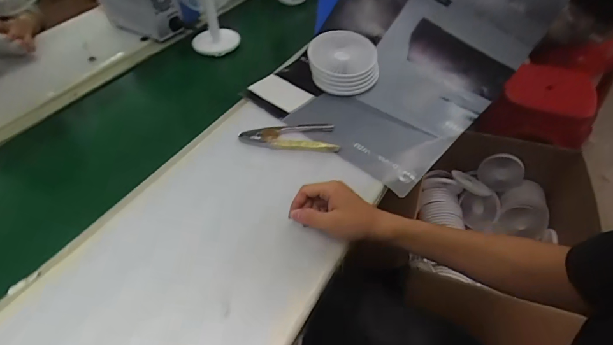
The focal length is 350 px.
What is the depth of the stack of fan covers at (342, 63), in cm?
69.9
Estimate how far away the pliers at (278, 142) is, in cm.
61.6
